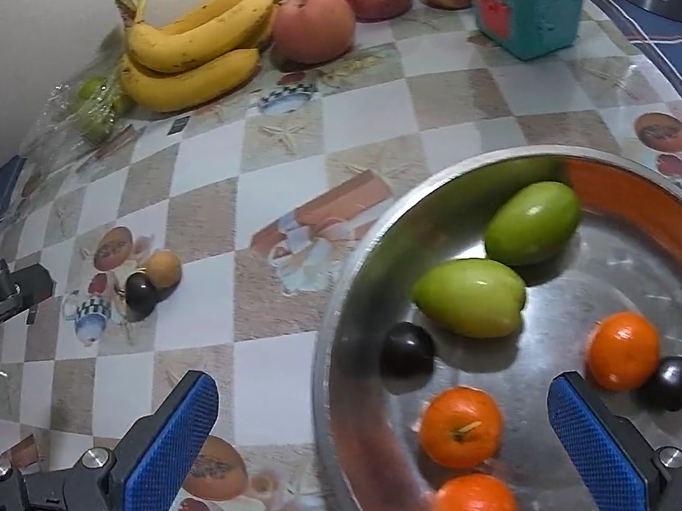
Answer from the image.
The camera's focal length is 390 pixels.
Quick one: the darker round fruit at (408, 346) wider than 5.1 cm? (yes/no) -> no
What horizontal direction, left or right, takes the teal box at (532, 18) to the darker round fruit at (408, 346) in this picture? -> left
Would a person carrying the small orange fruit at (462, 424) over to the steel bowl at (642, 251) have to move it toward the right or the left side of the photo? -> right
